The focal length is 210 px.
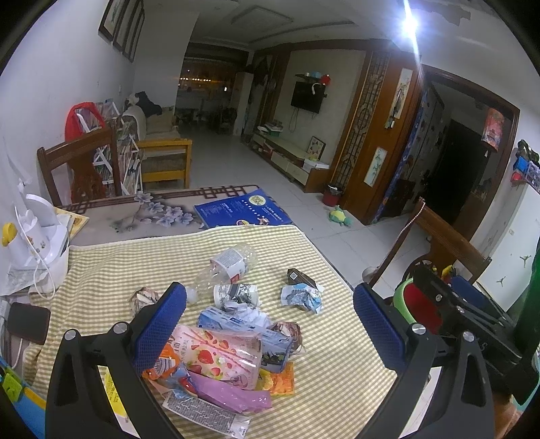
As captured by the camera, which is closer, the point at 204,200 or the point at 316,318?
the point at 316,318

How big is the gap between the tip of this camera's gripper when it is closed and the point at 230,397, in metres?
0.180

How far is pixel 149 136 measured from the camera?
2.356 m

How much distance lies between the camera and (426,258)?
2.151ft

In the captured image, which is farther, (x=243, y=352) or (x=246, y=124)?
(x=246, y=124)

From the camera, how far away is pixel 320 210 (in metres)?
2.451

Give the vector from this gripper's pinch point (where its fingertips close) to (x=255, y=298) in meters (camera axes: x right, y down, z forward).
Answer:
(-0.025, 0.088, 0.218)

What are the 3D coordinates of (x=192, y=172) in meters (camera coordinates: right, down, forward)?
(-1.017, -0.731, 2.539)

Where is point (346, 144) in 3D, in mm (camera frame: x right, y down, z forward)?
(993, -1080, 2404)

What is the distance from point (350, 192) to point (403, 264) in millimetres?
1125

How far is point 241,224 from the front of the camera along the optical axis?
1.902 ft

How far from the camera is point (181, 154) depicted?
1867 millimetres

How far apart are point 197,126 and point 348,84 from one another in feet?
13.151

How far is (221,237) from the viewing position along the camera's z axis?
516mm

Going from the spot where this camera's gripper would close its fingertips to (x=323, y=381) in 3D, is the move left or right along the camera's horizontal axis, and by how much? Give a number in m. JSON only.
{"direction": "right", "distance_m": 0.092}

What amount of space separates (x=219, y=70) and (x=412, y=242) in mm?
5785

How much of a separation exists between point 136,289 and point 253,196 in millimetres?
494

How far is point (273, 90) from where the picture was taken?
358.3 cm

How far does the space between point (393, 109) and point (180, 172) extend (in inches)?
96.27

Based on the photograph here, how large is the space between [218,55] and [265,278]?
5.622 meters

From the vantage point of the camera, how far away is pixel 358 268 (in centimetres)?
173.4

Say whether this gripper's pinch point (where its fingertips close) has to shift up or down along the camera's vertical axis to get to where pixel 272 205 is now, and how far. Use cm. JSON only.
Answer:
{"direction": "up", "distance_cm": 10.9}

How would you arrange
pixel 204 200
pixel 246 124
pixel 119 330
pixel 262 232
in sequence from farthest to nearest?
pixel 246 124 > pixel 204 200 > pixel 262 232 > pixel 119 330

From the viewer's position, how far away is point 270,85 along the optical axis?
11.838 feet

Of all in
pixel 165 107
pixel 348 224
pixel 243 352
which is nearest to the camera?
pixel 243 352

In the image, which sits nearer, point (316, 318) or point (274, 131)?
point (316, 318)

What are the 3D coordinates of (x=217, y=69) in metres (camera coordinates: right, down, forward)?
(-1.385, -4.160, 4.180)
